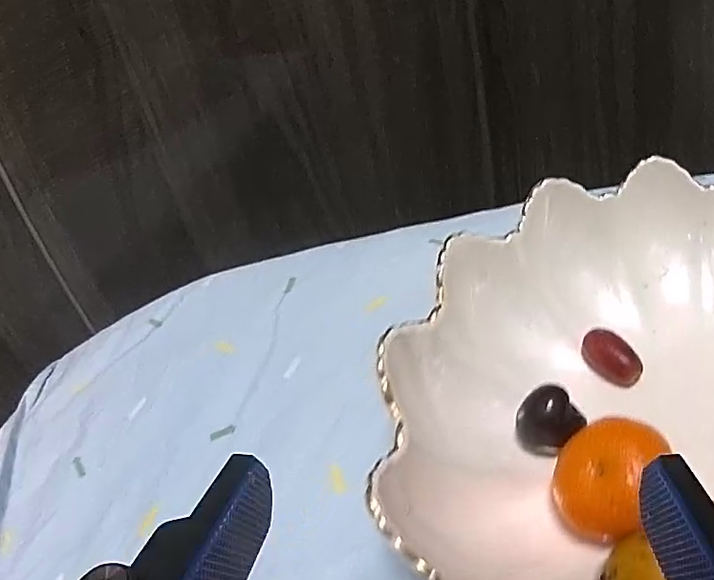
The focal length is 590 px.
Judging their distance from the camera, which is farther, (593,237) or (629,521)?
(593,237)

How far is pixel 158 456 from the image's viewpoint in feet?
0.96

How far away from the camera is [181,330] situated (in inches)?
14.45

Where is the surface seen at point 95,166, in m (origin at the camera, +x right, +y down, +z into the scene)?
(-0.191, -0.088, 0.388)

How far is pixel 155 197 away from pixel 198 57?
0.358ft

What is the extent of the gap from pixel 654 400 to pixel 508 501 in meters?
0.09

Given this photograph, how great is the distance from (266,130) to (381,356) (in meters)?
0.31

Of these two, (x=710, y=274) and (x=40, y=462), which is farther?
(x=40, y=462)

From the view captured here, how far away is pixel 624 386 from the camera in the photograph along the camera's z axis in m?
0.25

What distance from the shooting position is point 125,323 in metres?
0.39

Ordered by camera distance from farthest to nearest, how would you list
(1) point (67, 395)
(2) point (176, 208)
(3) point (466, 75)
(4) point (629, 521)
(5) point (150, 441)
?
1. (3) point (466, 75)
2. (2) point (176, 208)
3. (1) point (67, 395)
4. (5) point (150, 441)
5. (4) point (629, 521)

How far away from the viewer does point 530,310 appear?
0.878 ft

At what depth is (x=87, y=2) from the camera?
1.092 feet

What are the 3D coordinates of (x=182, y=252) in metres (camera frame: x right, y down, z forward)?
(-0.143, -0.030, 0.463)

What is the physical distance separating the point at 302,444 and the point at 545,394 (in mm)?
122

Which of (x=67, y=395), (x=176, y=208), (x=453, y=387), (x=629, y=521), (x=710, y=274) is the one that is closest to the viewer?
(x=629, y=521)

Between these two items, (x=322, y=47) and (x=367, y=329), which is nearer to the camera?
(x=367, y=329)

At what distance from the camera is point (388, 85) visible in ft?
1.70

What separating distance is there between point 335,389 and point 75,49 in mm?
285

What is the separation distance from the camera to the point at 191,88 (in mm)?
410

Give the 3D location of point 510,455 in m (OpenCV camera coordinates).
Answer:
(0.064, 0.070, 0.236)

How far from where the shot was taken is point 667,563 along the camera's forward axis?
8.7 cm

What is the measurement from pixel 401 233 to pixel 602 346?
0.18 m
